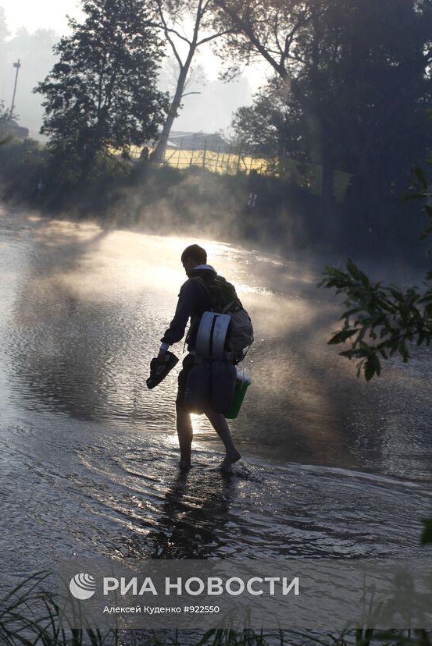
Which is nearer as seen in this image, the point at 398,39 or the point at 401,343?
the point at 401,343

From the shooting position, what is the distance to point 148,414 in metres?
8.47

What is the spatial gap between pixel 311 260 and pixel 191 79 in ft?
142

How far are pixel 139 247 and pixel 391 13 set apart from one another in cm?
1584

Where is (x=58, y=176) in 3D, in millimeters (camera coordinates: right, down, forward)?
(-6310, -5856, 37833)

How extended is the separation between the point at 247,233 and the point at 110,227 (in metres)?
5.81

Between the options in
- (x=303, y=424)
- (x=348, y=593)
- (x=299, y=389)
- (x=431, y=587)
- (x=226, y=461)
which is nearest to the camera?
(x=431, y=587)

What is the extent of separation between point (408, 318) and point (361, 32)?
33.4 meters

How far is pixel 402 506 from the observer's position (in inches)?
257

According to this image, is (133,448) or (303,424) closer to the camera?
(133,448)

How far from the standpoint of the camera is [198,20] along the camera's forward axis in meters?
42.8

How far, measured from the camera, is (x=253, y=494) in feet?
21.0

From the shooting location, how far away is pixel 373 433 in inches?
354

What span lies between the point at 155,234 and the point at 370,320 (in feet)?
92.7

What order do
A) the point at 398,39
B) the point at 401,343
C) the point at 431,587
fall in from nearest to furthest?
the point at 431,587, the point at 401,343, the point at 398,39

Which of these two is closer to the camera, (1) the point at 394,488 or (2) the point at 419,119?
(1) the point at 394,488

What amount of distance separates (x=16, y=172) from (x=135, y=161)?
516 centimetres

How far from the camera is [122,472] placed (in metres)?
6.50

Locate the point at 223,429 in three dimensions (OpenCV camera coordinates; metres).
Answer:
(0.06, 0.75, 6.72)

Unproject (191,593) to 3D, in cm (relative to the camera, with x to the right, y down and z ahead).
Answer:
(-12, 130, 460)

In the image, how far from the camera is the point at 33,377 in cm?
922

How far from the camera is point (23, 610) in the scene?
4.09m

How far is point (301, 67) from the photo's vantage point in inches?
1501
